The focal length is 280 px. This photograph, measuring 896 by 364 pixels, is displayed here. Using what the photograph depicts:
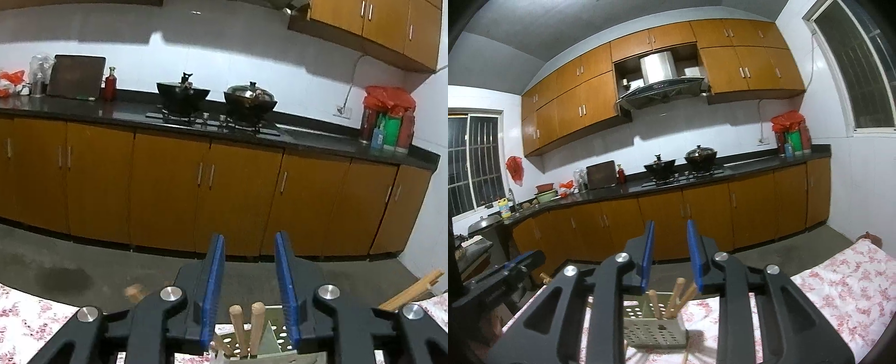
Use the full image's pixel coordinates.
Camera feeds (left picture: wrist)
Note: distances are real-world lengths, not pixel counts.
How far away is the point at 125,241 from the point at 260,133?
95.7cm

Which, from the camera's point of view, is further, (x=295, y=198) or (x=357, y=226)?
(x=357, y=226)

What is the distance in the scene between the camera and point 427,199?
1590 millimetres

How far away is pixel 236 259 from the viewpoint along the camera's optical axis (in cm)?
162.6

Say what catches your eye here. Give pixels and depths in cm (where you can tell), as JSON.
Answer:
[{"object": "red plastic bag", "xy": [388, 99], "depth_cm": 170.0}, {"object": "bare concrete floor", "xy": [62, 261], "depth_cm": 129.2}, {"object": "dark countertop", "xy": [125, 110]}]

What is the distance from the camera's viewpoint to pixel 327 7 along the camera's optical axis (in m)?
1.32

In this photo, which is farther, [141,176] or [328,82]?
[328,82]

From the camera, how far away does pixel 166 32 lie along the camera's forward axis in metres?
1.62

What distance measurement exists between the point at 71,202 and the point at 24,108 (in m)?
0.59

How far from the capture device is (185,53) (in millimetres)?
1678

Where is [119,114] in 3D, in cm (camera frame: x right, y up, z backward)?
(-54.1, 33.9, -132.8)

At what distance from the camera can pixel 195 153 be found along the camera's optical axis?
134.0cm

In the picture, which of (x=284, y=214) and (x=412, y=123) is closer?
(x=284, y=214)

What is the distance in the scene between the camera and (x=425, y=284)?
0.17 metres

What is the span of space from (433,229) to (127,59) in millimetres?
2392

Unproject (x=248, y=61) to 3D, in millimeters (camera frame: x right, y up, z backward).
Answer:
(155, 806, -1734)

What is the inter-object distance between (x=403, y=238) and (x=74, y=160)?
218.7 cm

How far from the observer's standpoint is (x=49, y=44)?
152.8 centimetres
